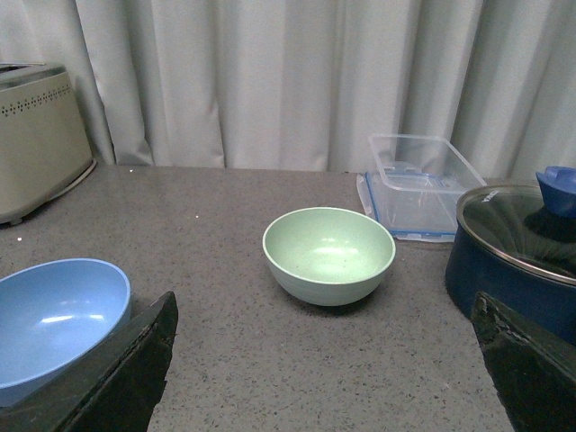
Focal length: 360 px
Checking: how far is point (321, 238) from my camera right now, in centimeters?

I'd estimate 42.8 centimeters.

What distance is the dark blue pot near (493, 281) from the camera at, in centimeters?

31.2 centimeters, roughly.

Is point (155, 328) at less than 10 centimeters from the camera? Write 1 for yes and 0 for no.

1

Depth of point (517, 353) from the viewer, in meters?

I'd estimate 0.082 meters.

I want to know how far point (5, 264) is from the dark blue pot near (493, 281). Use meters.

Somewhere around 0.538 meters.

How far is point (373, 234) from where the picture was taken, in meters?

Around 0.400 meters.

